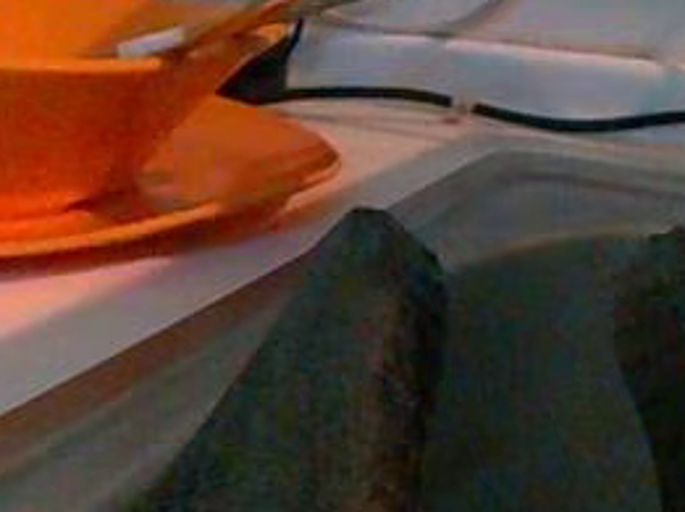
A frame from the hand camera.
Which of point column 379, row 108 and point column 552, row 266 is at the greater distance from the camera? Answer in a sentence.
Point column 379, row 108 lies farther out.
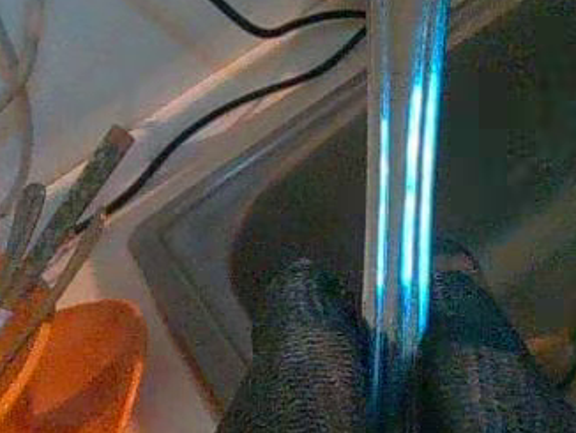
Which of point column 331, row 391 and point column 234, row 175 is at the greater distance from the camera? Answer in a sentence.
Point column 234, row 175 lies farther out.
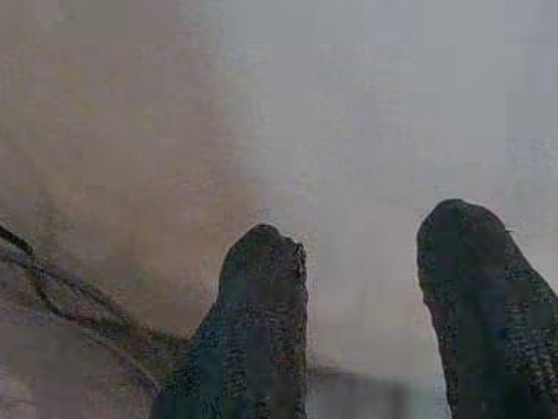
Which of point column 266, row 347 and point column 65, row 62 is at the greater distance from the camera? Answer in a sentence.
Point column 65, row 62 lies farther out.
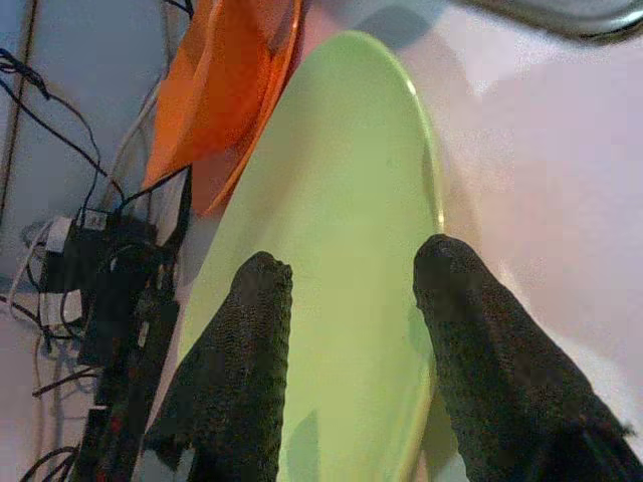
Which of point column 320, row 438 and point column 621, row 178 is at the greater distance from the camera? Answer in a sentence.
Point column 320, row 438 lies farther out.
